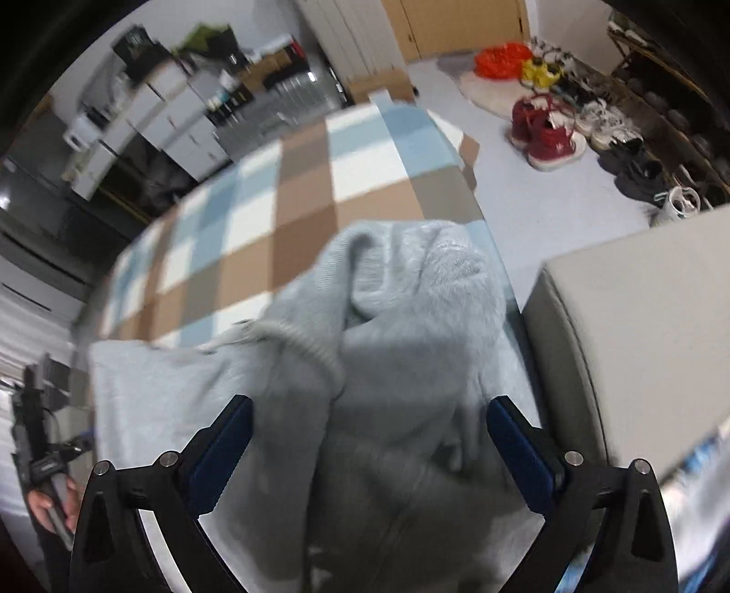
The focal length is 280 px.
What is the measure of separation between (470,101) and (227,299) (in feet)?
3.652

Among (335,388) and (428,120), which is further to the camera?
(428,120)

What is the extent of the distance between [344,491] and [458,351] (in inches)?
2.99

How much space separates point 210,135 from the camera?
87.7 cm

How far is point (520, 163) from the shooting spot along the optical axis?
0.660 meters

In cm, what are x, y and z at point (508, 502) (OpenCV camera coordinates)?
(5.4, 7.5, 8.3)

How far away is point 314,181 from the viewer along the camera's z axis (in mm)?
237

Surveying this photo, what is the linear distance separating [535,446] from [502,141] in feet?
3.072

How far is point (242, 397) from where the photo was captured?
0.105 metres

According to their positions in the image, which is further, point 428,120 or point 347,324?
point 428,120

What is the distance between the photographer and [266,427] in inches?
4.16

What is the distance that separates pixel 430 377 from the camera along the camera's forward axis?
109 mm

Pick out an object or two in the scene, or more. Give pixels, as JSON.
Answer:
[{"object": "grey box", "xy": [639, 319]}]

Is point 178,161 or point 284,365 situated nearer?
point 284,365

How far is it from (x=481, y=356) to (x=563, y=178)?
81.1 centimetres

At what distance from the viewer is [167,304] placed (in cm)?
25.3

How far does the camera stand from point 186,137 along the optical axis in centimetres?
83.0

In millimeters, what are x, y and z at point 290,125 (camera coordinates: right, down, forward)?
(-278, -634, 766)
